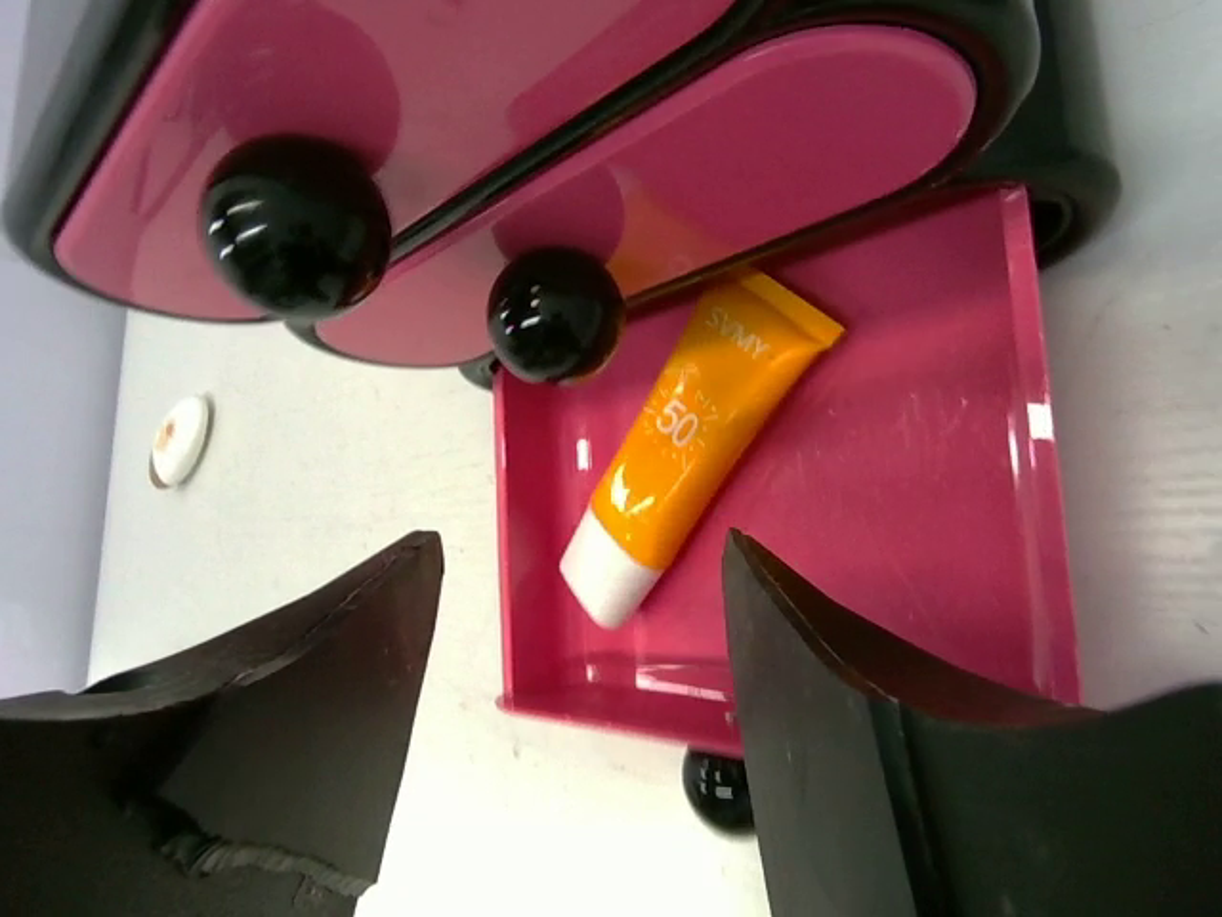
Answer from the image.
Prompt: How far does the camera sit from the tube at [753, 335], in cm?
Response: The depth is 20.9 centimeters.

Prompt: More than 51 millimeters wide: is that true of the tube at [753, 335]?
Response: No.

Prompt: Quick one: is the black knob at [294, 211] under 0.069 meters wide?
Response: Yes.

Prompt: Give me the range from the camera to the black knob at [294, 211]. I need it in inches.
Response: I'd say 4.6 inches.

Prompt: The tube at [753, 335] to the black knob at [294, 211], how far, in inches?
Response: Close to 5.0 inches.

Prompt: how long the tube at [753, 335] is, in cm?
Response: around 11.6 centimeters

